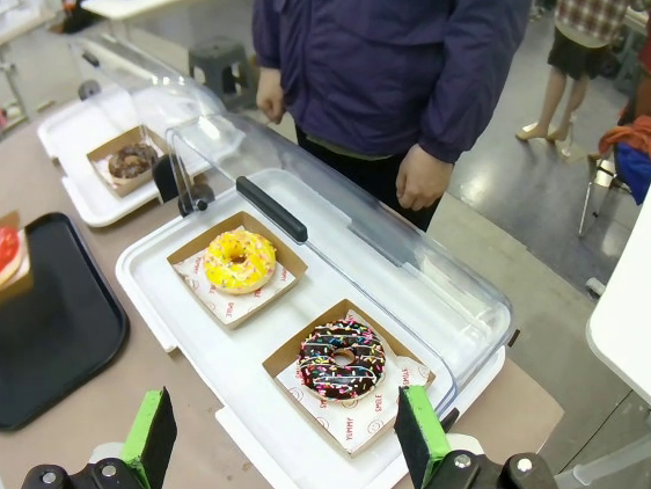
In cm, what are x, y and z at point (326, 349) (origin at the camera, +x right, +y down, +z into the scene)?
(0.1, 11.1, 43.7)

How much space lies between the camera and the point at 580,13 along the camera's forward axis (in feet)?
4.74

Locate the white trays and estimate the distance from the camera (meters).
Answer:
(278, 443), 0.403 meters

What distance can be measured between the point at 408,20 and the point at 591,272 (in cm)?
162.2

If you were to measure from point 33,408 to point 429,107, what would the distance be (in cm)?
66.5

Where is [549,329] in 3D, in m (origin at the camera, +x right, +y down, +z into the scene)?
(0.875, 0.321, 1.451)

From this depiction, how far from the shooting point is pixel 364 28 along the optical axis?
1.753ft

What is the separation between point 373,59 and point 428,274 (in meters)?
0.35

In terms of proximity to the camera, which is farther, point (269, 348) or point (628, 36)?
point (628, 36)

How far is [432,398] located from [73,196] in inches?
25.15

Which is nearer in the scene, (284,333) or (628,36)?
(284,333)

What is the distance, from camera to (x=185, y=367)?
1.520 ft

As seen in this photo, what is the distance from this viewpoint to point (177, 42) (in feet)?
9.81

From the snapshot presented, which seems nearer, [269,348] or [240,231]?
[269,348]

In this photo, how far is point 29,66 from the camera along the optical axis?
268.9cm

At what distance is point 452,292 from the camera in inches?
13.90

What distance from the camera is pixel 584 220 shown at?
1.85m

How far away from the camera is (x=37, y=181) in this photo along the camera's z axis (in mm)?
705
